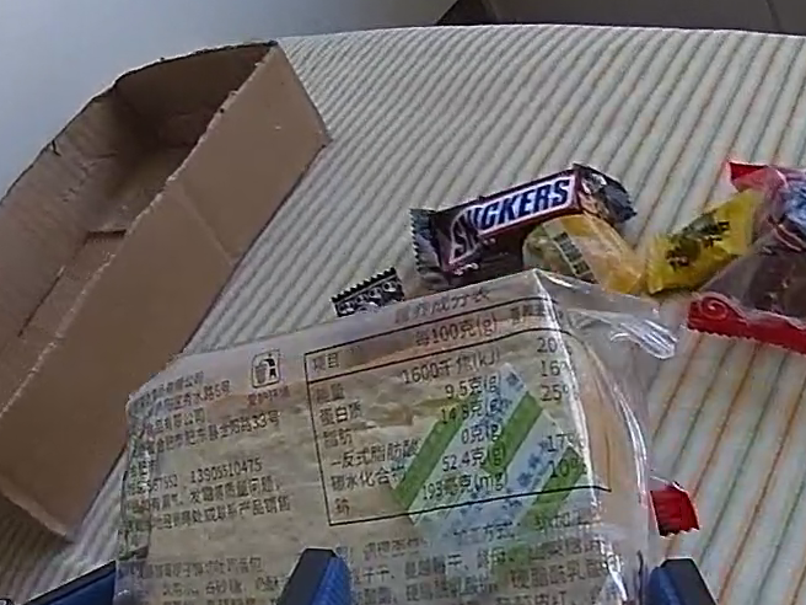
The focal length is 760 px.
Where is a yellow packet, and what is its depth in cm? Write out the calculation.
Position in the image: (575, 246)
Endpoints: (529, 233), (639, 263)
Span in pixels = √((639 - 529)² + (263 - 233)²) = 114 px
Real span ≈ 4.0 cm
Depth = focal length · real span / span in pixels = 760 · 4.0 / 114 = 26.7 cm
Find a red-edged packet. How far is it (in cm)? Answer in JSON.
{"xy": [793, 295], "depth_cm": 20.9}
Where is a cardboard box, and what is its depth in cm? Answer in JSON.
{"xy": [15, 319], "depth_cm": 38.2}
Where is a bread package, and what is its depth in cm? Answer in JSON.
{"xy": [458, 440], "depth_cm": 11.9}
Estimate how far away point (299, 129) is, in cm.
36.0
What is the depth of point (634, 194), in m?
0.28
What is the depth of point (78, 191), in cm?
41.0
